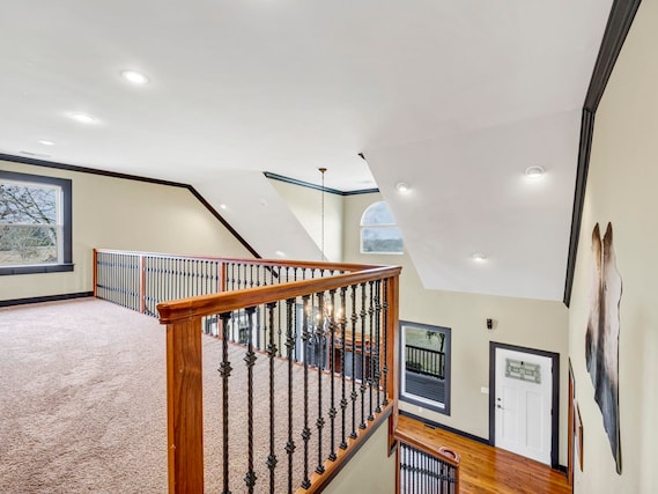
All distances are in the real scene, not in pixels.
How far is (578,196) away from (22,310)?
704 cm

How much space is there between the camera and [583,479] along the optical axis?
2797mm

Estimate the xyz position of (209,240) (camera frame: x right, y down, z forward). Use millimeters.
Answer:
(-2687, -157, 7202)

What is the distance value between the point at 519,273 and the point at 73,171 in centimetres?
715

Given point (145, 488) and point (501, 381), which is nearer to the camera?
point (145, 488)

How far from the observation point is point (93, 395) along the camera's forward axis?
7.12 feet

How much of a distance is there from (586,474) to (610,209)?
2.22 metres

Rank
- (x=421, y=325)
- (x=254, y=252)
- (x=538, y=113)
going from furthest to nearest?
(x=254, y=252) → (x=421, y=325) → (x=538, y=113)

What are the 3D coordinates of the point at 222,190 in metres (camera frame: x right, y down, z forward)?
(-2.11, -1.13, 6.34)

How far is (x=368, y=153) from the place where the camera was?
155 inches

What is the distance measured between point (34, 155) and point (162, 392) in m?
4.47

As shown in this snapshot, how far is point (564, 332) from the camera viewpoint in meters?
4.94

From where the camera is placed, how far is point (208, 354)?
114 inches

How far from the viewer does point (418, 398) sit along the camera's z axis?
253 inches

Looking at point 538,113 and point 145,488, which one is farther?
point 538,113

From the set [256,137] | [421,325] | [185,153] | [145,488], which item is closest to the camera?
[145,488]

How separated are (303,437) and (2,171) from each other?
5683 millimetres

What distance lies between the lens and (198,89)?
2.53 metres

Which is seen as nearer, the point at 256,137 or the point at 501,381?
the point at 256,137

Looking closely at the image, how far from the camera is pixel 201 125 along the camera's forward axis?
330cm

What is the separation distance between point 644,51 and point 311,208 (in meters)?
5.38

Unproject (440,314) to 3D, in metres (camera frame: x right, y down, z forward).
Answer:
(2.16, 1.30, 6.11)

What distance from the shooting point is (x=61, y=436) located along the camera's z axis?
173cm
